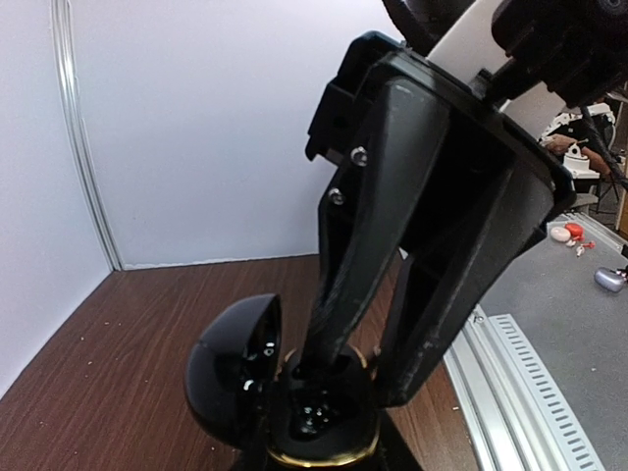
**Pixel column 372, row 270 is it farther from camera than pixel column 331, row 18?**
No

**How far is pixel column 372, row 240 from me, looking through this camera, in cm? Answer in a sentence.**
It's 7.3 cm away.

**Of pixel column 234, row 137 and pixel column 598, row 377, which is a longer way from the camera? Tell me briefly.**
Farther: pixel column 234, row 137

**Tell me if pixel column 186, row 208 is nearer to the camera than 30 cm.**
No

